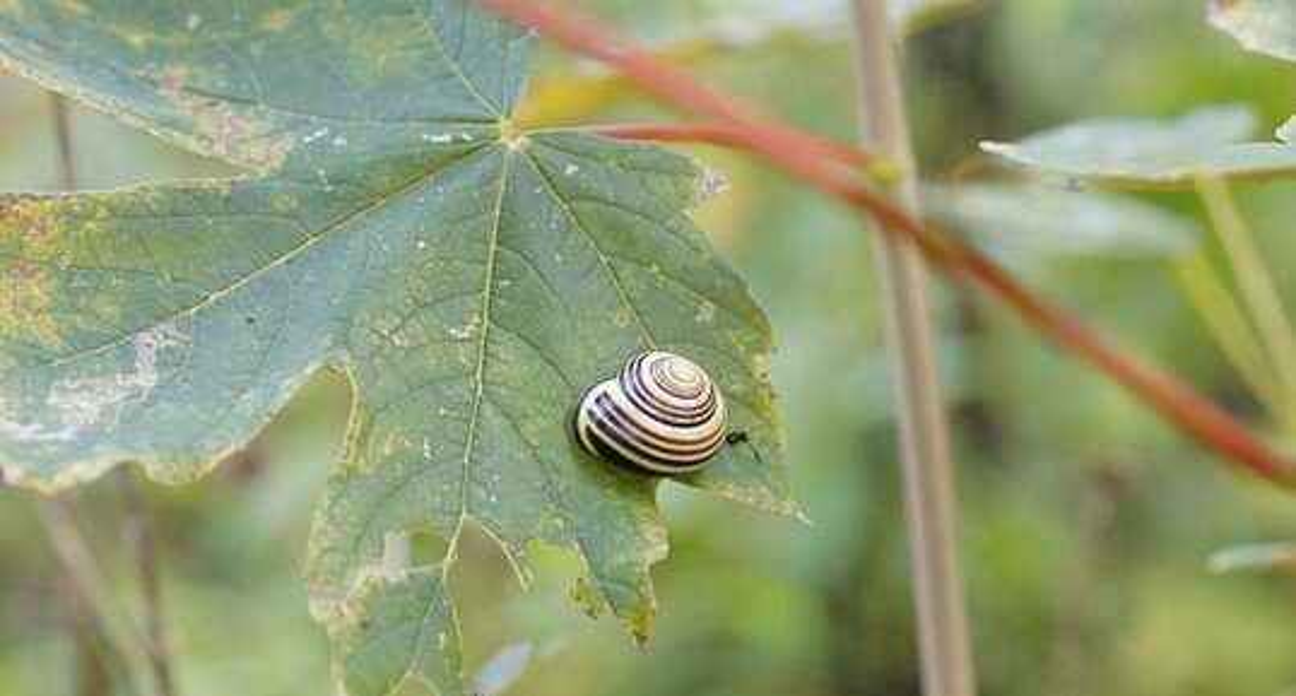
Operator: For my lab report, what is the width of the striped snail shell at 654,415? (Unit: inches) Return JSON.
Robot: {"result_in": 0.8}
